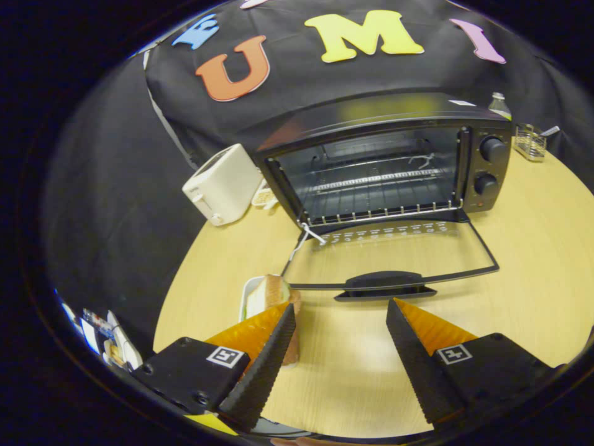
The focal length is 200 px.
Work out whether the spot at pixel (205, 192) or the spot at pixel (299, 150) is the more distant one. spot at pixel (205, 192)
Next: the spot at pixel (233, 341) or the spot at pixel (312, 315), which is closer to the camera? spot at pixel (233, 341)
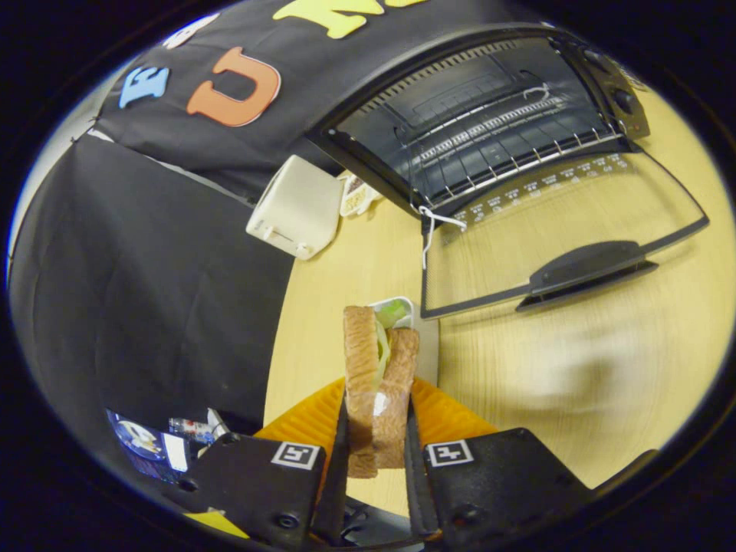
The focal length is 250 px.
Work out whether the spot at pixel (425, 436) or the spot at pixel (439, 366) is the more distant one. spot at pixel (439, 366)
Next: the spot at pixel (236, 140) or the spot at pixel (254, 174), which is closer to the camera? spot at pixel (236, 140)
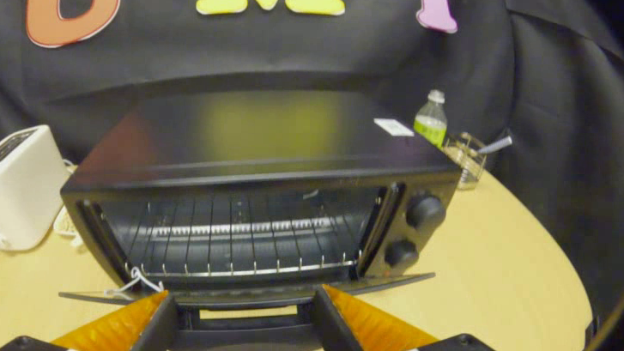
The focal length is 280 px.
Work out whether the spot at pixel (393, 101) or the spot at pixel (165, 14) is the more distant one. spot at pixel (393, 101)
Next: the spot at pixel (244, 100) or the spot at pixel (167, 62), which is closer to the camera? spot at pixel (244, 100)
